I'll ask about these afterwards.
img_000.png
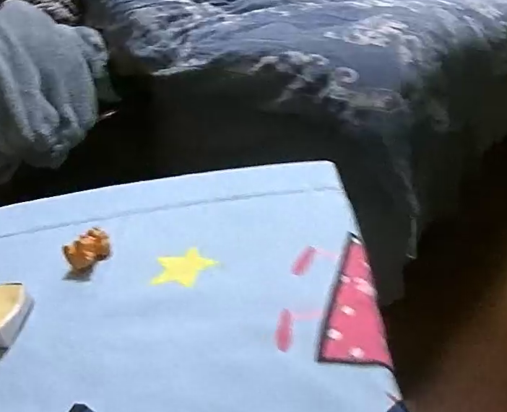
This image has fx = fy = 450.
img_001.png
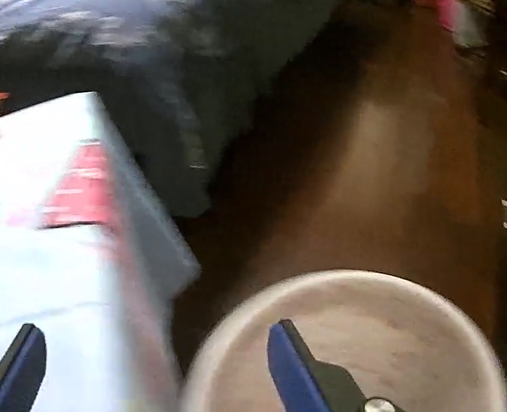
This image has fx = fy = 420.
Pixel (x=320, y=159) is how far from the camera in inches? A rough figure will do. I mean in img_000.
around 25 inches

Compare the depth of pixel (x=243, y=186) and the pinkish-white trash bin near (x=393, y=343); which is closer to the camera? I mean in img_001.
the pinkish-white trash bin near (x=393, y=343)

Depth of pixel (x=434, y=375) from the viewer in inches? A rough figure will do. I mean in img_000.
around 29 inches

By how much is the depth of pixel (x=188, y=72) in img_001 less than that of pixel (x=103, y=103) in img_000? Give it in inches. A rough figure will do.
10 inches

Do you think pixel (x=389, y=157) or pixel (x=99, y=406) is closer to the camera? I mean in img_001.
pixel (x=99, y=406)

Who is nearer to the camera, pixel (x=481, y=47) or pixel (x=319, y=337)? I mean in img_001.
pixel (x=319, y=337)

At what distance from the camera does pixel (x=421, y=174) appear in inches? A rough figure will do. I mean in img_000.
around 25 inches

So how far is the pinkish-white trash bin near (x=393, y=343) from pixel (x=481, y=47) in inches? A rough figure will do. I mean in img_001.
around 75 inches

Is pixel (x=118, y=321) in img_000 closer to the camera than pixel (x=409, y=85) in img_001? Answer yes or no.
yes

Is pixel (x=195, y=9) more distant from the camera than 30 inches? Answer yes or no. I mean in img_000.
yes

